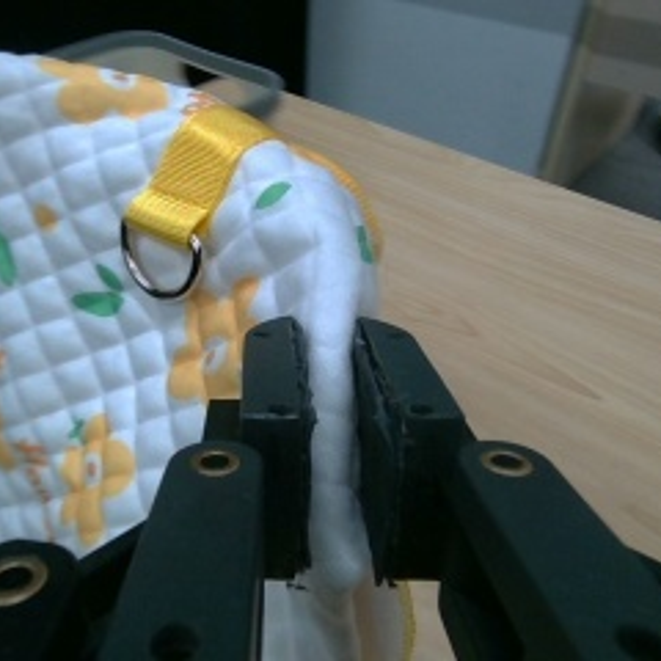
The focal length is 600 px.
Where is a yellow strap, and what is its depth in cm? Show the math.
Pixel: (172, 207)
Opposite edges: (153, 234), (240, 113)
Size in the image = √((240 − 153)² + (234 − 113)²) = 149 px
Physical size ≈ 3.6 cm
Distance = focal length × physical size ÷ size in the image = 600 × 3.6 ÷ 149 = 14.5 cm
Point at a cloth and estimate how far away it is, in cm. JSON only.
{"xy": [15, 381], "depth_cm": 17.4}
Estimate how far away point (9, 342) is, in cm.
17.2
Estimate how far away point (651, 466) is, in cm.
28.1
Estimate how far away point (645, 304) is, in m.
0.363
